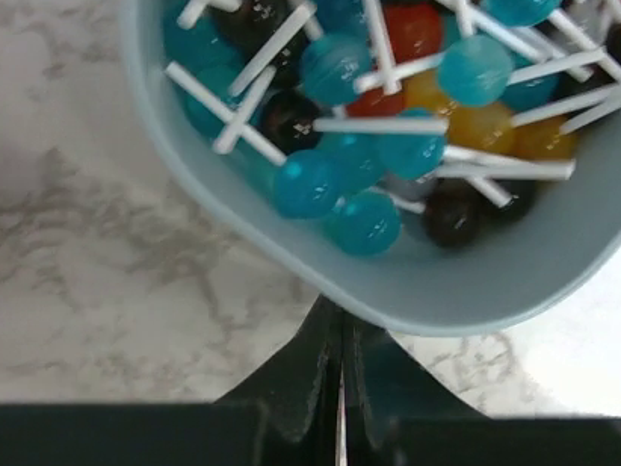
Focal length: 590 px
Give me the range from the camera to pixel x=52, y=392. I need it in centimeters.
15.3 cm
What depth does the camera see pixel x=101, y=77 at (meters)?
0.131 m
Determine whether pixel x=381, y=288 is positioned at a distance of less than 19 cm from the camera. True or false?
true
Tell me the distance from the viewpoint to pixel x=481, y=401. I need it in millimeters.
174 mm
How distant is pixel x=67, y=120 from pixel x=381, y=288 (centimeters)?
7.8 cm
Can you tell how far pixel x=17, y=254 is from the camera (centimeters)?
14.1 cm
